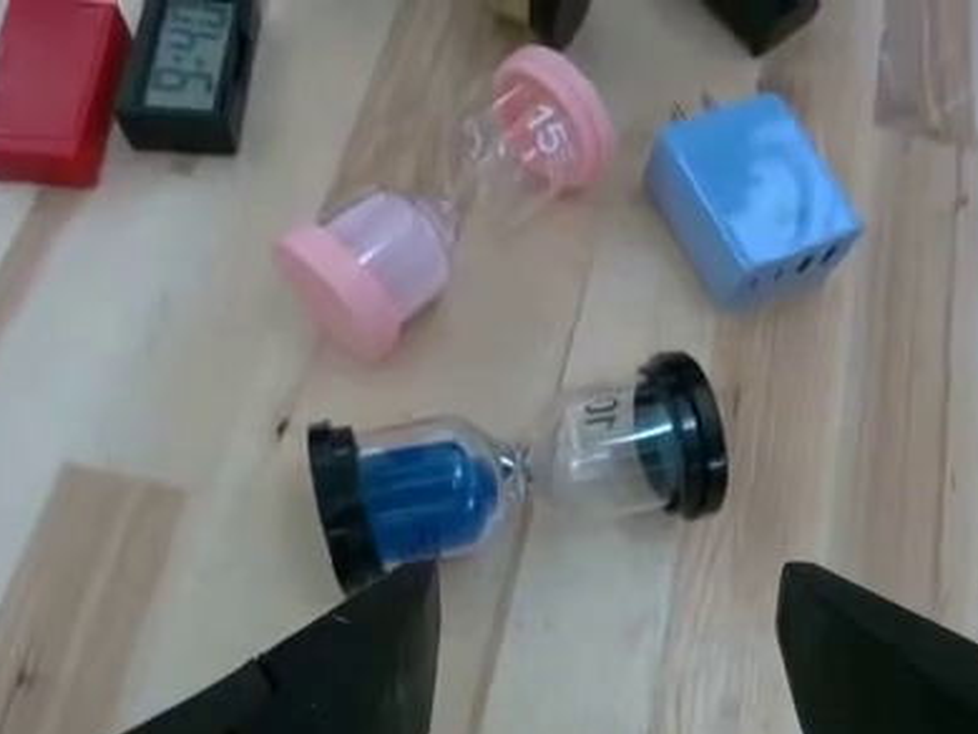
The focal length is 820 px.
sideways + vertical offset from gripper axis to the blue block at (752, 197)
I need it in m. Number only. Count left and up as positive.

-0.055, 0.042

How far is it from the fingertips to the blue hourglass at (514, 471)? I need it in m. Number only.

0.109

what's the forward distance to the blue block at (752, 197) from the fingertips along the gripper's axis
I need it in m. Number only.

0.163

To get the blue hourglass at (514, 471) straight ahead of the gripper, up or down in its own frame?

down

